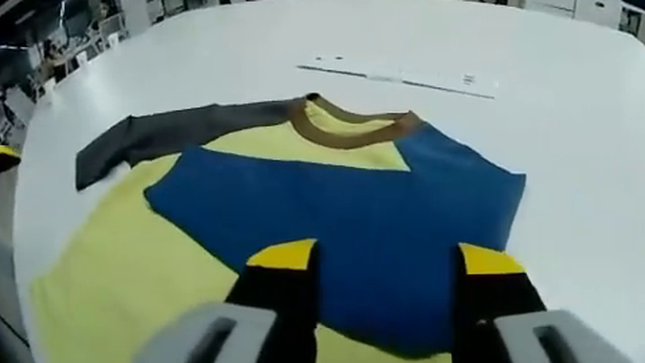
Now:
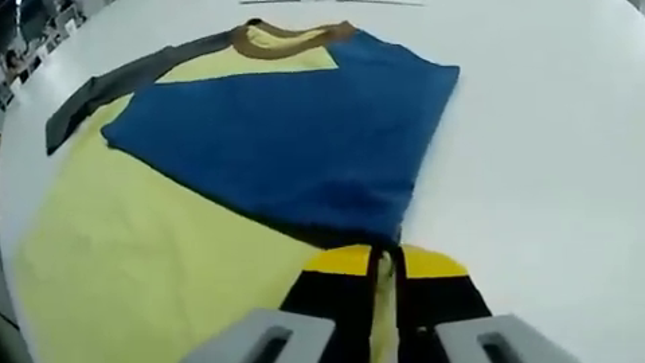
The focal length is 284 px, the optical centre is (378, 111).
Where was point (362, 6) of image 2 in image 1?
[429, 91]
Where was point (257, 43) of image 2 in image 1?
[317, 124]
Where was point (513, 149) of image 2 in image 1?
[574, 274]
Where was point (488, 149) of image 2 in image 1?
[552, 275]
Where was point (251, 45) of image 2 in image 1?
[311, 125]
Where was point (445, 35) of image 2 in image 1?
[514, 138]
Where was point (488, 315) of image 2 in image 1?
on the gripper
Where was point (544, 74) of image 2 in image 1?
[606, 186]
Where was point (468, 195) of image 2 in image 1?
hidden
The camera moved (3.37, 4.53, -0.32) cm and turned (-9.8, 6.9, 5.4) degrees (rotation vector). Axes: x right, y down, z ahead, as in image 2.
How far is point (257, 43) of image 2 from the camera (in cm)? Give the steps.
In image 1: (317, 124)
Lens distortion: too large to triangulate
Depth by eye ≈ 26.1 cm
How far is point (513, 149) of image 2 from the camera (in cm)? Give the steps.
In image 1: (574, 274)
Lens distortion: too large to triangulate
Depth by eye ≈ 16.0 cm
